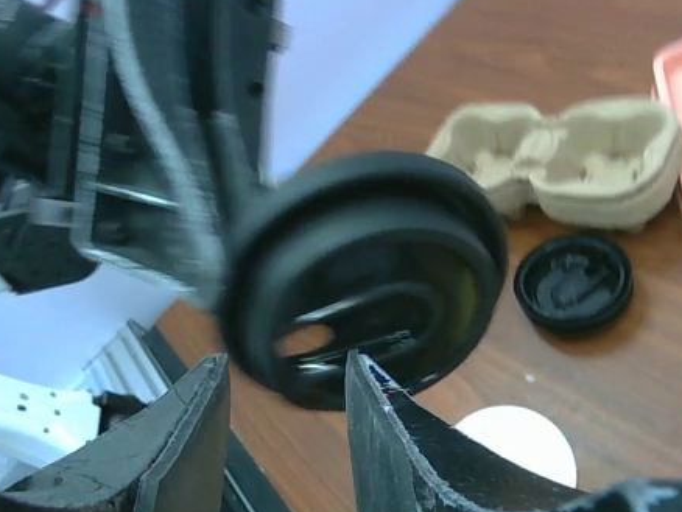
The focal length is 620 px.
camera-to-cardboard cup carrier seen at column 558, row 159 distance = 55.0cm
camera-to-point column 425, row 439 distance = 9.2cm
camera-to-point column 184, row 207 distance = 16.5cm
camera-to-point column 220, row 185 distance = 19.0cm
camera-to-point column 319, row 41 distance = 83.8cm
